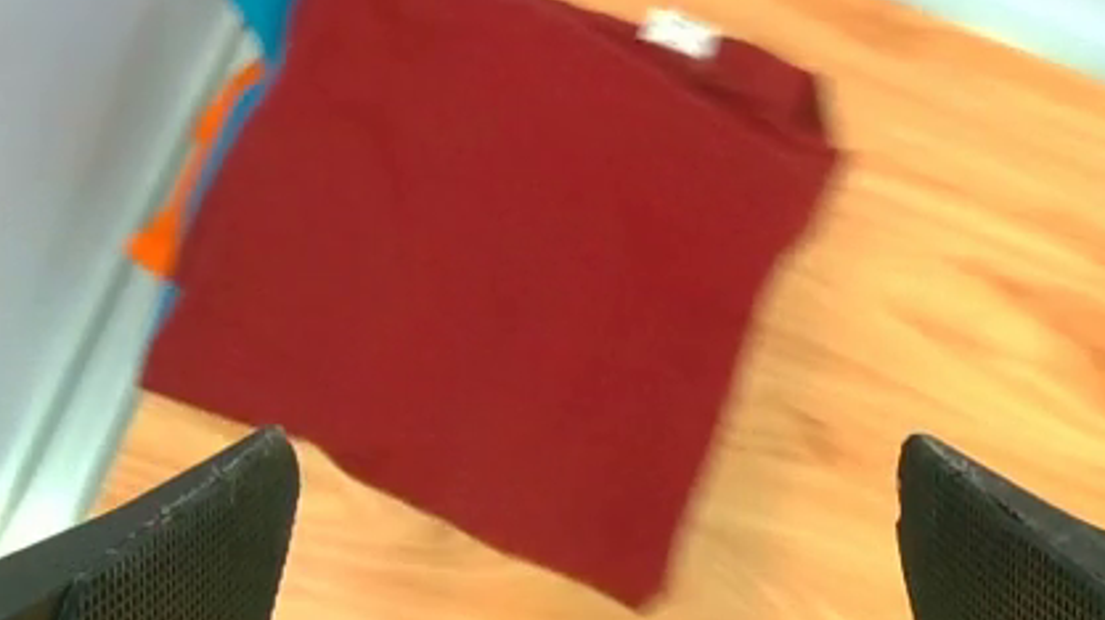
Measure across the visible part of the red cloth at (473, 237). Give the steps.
True size ≈ 20.9 cm
Edge pixels: (243, 144), (741, 346)
Apparent size = sqrt((741 - 243)^2 + (346 - 144)^2) = 537 px
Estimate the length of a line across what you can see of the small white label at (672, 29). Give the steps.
True size ≈ 3.2 cm
Edge pixels: (646, 20), (716, 45)
Apparent size = sqrt((716 - 646)^2 + (45 - 20)^2) = 74 px
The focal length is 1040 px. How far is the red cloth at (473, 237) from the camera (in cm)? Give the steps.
Depth = focal length * true size / apparent size = 1040 * 20.9 / 537 = 40.5 cm
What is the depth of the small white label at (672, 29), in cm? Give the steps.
Depth = focal length * true size / apparent size = 1040 * 3.2 / 74 = 45.0 cm
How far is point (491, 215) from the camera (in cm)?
40.0
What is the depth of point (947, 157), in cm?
52.8
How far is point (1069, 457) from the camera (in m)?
0.50
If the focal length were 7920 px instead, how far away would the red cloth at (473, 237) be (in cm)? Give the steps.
Depth = focal length * true size / apparent size = 7920 * 20.9 / 537 = 308.2 cm
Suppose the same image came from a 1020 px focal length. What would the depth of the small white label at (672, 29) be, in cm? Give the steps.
Depth = focal length * true size / apparent size = 1020 * 3.2 / 74 = 44.1 cm
